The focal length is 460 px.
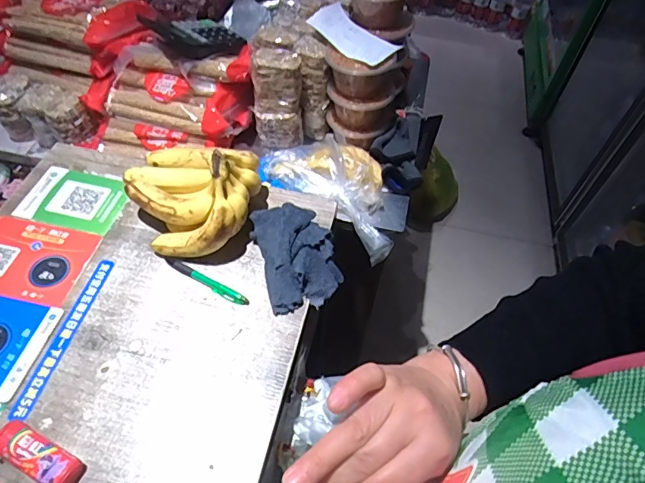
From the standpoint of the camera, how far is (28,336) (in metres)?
0.571

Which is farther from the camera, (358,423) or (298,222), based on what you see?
(298,222)

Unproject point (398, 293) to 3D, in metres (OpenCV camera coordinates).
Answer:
(0.274, 0.189, 1.671)

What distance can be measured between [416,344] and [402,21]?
105.0 centimetres

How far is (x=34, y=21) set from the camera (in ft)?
2.683

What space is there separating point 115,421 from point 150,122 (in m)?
0.500

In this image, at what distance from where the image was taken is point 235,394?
54.0cm

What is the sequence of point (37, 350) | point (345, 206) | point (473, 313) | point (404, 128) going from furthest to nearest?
point (473, 313) → point (404, 128) → point (345, 206) → point (37, 350)

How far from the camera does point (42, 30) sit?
82.1 cm

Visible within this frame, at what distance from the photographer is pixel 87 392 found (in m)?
0.535

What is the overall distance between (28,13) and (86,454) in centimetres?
76.1

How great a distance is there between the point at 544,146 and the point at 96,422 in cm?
231.1

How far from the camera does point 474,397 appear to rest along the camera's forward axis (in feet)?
1.108

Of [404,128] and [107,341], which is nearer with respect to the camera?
[107,341]

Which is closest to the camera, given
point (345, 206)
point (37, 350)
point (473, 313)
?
point (37, 350)

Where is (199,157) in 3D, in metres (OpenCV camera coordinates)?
(-0.180, -0.123, 0.673)

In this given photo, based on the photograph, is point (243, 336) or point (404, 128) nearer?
point (243, 336)

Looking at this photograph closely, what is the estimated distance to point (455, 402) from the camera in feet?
1.070

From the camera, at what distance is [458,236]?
1.870 meters

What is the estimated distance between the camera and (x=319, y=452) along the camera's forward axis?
10.21 inches

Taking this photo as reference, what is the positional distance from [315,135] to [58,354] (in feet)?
1.859

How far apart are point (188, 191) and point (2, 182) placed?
47.2 cm

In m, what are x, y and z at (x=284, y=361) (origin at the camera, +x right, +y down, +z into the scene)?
(-0.046, 0.149, 0.568)
